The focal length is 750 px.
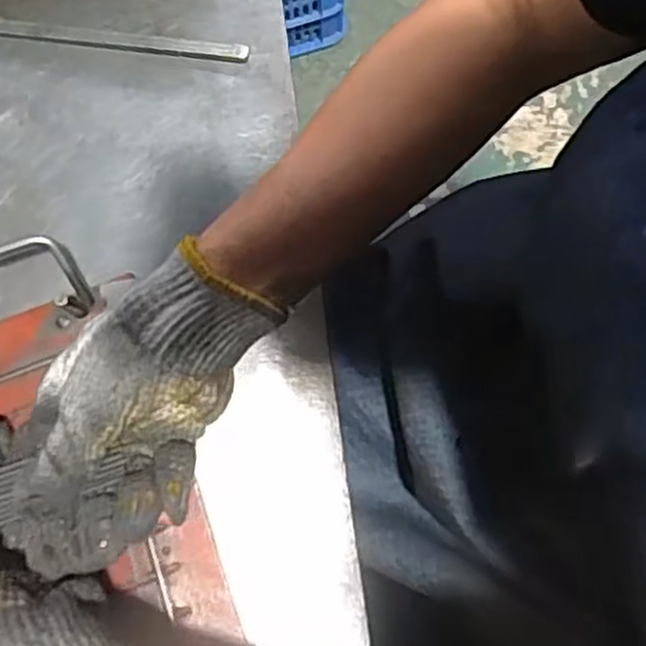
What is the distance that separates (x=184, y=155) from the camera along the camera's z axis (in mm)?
448

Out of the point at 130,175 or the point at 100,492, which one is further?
the point at 130,175

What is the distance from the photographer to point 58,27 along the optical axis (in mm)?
456

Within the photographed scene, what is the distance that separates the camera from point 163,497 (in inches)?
13.38

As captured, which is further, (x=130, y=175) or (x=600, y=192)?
(x=130, y=175)

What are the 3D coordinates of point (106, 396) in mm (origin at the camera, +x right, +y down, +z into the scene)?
(-92, 28, 331)

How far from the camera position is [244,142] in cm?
45.2

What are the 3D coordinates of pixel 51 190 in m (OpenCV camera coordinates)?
(-0.164, -0.082, 0.444)

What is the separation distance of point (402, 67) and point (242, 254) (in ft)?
0.368

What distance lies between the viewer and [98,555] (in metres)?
0.341

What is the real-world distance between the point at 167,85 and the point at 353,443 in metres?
0.311

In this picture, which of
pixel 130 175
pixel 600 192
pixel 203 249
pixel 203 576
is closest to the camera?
pixel 600 192

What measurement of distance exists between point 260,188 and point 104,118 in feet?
0.536

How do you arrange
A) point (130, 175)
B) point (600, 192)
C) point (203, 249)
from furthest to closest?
point (130, 175) → point (203, 249) → point (600, 192)

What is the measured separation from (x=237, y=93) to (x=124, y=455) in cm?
22.6

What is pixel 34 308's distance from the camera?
0.426m

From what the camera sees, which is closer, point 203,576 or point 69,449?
point 69,449

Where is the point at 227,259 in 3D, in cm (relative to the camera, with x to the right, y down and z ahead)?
(-4.3, -3.1, 33.6)

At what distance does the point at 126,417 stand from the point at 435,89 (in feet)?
0.653

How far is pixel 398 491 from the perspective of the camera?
0.597 meters

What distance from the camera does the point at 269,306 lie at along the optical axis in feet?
1.145

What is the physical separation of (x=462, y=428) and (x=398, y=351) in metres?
0.066

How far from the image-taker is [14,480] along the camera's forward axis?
369 millimetres
